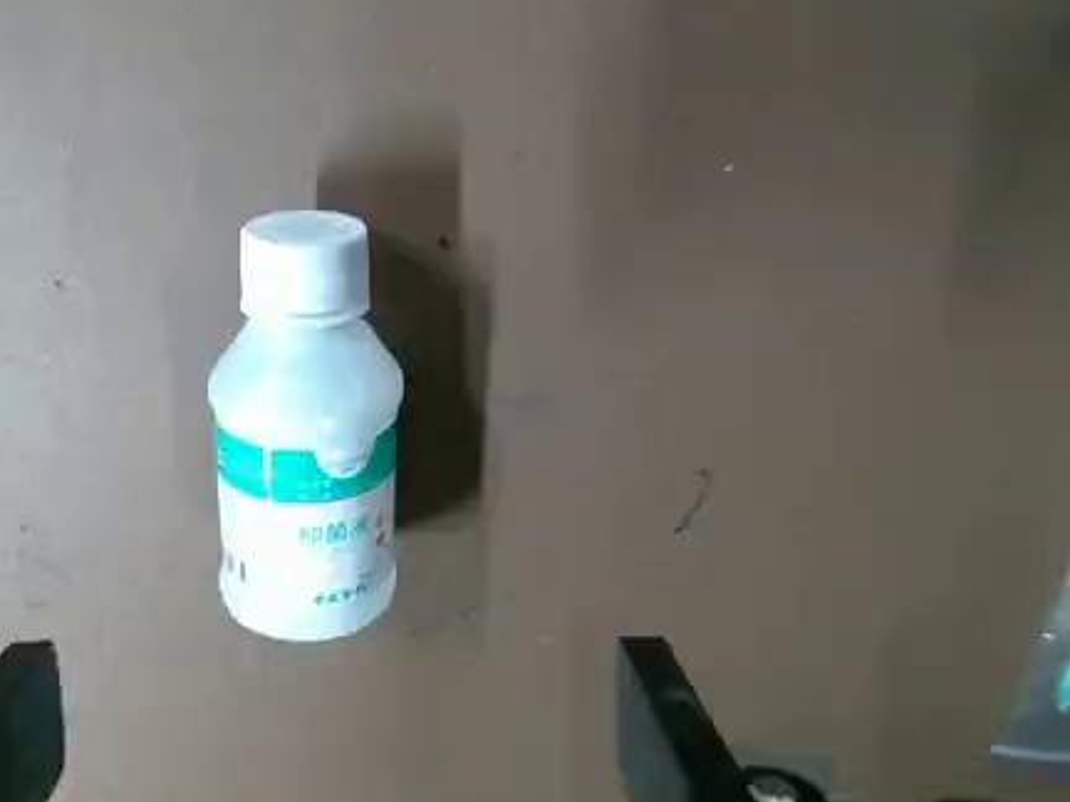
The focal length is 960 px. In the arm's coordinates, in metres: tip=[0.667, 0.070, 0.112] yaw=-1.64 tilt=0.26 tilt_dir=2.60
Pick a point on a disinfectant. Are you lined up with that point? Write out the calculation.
Disinfectant: at (303, 444)
Going straight down, the gripper lands at: (405, 426)
Gap right in the picture ~ -0.021 m
Gap up in the picture ~ 0.003 m
Picture right, in the arm's axes = (cos(yaw), sin(yaw)) = (cos(-1.64), sin(-1.64)) = (-0.069, -0.998)
Picture up, in the arm's axes = (-sin(yaw), cos(yaw)) = (0.998, -0.069)
Move = gap right * picture right + gap up * picture up = -0.021 * (-0.069, -0.998) + 0.003 * (0.998, -0.069) = (0.004, 0.021) m
New position = tip + move = (0.667, 0.070) + (0.004, 0.021) = (0.671, 0.091) m
Distance to move = sqrt(0.004**2 + 0.021**2) = 0.021 m
Lined up (within 0.02 m)? 0.021 >= 0.02, so no
